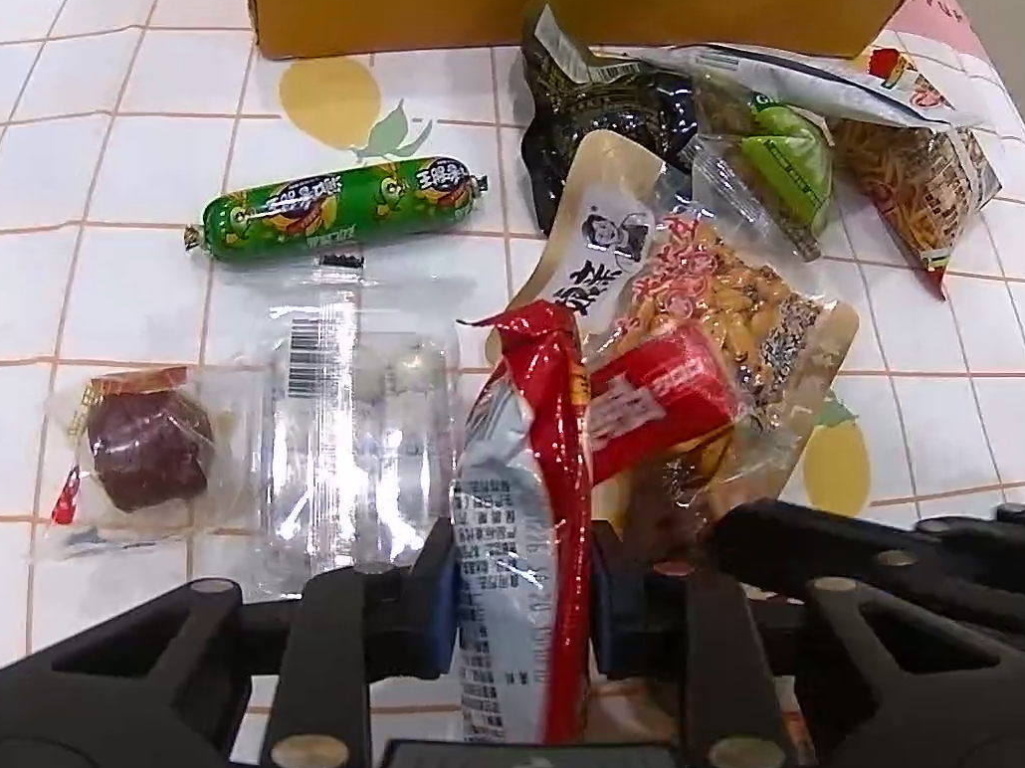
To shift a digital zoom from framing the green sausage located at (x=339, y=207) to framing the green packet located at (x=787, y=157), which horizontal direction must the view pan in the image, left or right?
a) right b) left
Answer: a
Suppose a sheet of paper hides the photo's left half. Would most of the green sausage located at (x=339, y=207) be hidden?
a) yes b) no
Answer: a
